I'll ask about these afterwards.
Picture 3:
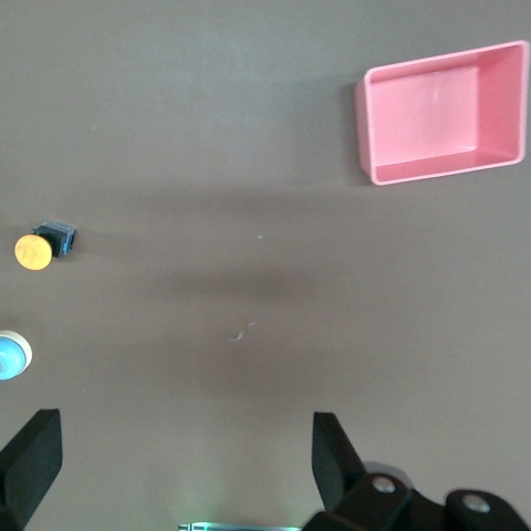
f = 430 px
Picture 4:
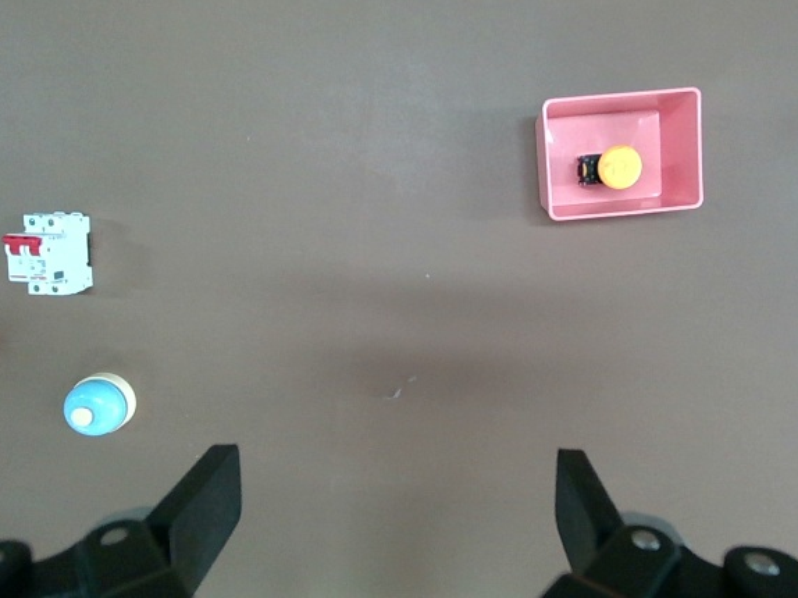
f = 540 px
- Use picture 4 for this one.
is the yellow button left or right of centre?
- right
